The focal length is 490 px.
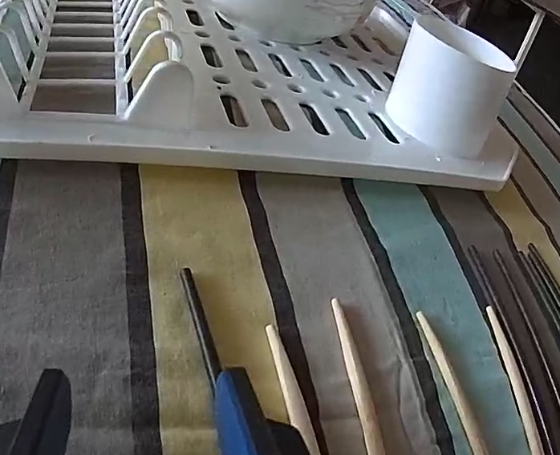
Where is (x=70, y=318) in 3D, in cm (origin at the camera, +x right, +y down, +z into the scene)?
(-6.5, 2.9, 14.2)

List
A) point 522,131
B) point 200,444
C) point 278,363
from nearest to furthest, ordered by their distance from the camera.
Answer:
point 200,444
point 278,363
point 522,131

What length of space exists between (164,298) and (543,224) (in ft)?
0.831

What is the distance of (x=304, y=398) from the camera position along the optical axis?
0.152m

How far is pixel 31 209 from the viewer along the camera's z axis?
0.167m

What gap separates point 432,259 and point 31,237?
0.562 ft

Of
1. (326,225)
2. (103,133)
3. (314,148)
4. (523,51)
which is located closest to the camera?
(103,133)

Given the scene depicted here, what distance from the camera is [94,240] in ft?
0.547

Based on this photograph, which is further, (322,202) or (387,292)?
(322,202)

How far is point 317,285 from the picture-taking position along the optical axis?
0.187 metres

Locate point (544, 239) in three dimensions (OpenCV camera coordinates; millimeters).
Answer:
(169, 5, 279)

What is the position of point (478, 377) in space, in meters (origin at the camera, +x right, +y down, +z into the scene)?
(0.084, 0.057, 0.183)

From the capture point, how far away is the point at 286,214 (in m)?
0.209

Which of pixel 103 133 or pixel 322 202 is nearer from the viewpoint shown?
pixel 103 133

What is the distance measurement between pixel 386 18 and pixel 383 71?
12.1cm

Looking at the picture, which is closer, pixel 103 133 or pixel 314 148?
pixel 103 133

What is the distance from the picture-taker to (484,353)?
0.194 meters

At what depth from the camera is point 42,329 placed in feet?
0.446

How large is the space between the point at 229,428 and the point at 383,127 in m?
0.221

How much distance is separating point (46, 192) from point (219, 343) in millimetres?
90

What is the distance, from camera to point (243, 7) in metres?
0.295

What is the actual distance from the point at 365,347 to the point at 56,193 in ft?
0.428

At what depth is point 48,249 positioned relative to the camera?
0.158m
